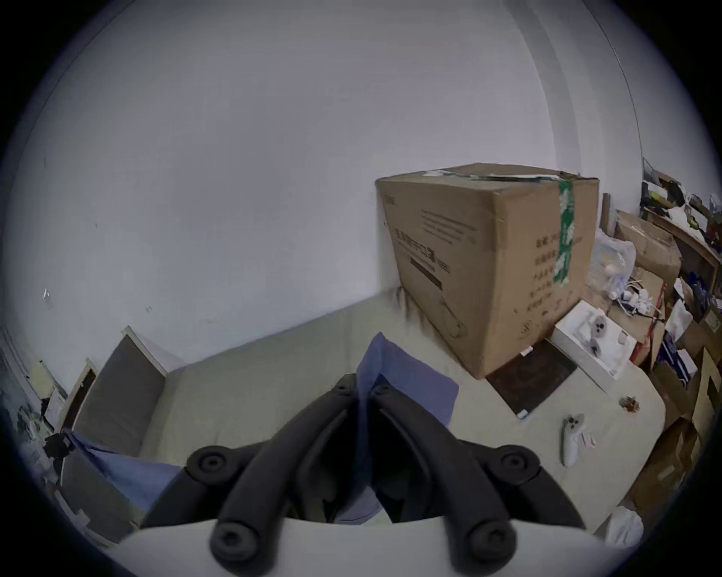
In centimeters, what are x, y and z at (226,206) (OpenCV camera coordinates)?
(-51.6, -31.4, 67.3)

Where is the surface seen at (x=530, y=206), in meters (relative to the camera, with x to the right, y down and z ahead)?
(0.305, -0.150, 0.287)

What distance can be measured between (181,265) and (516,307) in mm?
1179

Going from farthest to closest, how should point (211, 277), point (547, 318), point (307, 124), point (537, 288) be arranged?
point (211, 277)
point (307, 124)
point (547, 318)
point (537, 288)

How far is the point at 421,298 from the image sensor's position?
0.789 metres

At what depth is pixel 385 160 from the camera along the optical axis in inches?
29.49

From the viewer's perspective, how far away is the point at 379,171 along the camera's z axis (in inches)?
30.17

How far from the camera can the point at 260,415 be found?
58.1cm

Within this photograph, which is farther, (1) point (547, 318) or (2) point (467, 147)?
(2) point (467, 147)

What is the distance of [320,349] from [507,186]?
2.523 feet

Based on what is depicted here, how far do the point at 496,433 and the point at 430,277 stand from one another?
48.7 cm

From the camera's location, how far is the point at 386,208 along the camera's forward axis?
805 millimetres

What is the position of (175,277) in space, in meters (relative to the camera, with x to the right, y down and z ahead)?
(-0.830, -0.051, 0.718)

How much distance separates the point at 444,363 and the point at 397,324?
0.822 feet

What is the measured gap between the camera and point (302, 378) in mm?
685

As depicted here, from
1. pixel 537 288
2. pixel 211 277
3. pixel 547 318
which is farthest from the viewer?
pixel 211 277

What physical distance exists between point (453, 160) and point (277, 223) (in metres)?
0.816

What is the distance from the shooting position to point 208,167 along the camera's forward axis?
0.580 metres

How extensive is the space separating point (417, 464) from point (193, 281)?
103.9 centimetres

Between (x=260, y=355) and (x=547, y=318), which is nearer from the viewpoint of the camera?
(x=547, y=318)

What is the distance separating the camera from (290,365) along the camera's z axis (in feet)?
2.470

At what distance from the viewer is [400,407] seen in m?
0.076

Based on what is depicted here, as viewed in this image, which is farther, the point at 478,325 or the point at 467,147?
the point at 467,147
